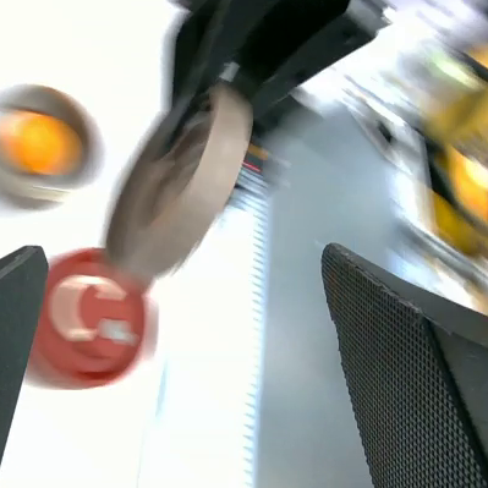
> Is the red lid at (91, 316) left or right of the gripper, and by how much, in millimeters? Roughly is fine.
left by 72
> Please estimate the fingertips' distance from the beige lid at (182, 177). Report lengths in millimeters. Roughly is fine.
87
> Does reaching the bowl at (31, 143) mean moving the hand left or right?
left
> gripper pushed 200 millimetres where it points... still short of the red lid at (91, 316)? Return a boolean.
false
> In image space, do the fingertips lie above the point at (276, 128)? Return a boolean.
false
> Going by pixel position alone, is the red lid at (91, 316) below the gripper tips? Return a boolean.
true
